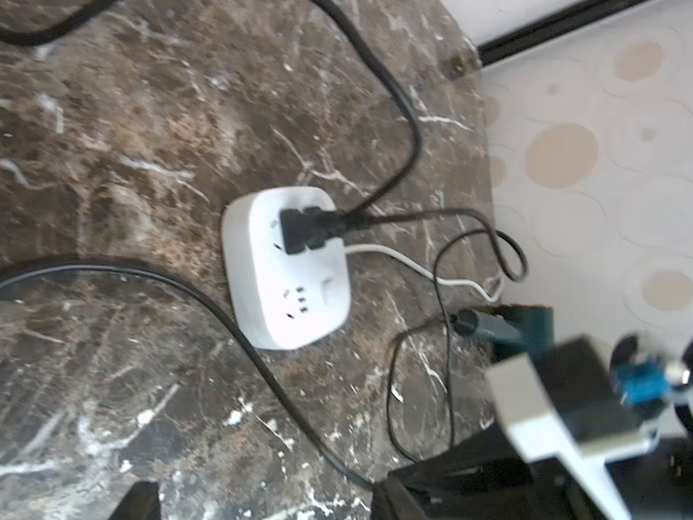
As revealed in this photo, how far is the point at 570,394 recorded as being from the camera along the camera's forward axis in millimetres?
189

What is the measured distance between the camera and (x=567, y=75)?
2.659 feet

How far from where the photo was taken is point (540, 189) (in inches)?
32.15

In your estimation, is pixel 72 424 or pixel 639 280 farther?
pixel 639 280

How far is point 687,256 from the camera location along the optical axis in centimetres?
71.2

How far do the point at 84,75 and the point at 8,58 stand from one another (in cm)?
3.4

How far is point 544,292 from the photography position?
0.800m

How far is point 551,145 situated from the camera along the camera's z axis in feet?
2.673

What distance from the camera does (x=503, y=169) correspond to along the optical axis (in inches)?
33.47

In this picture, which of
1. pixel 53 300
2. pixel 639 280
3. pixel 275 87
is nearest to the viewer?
pixel 53 300

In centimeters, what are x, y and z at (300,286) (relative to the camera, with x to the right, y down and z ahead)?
(-3.2, 1.6, 27.1)

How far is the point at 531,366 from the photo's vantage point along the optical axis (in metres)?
0.205

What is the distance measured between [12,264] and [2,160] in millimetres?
43

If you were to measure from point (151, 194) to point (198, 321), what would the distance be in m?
0.074

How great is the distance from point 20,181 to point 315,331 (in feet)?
0.616

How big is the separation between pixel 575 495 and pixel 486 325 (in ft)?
1.135

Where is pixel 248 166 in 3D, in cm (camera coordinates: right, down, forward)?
(-7.0, -6.1, 28.4)

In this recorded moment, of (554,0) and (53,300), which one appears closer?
(53,300)

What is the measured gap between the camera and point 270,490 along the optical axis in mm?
269

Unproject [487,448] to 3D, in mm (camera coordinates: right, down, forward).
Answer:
(78, 102, 259)

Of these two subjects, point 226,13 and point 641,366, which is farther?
point 226,13

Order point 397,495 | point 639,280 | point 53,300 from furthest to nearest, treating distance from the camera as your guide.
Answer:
point 639,280 > point 53,300 > point 397,495

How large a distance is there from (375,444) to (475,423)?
0.259 m
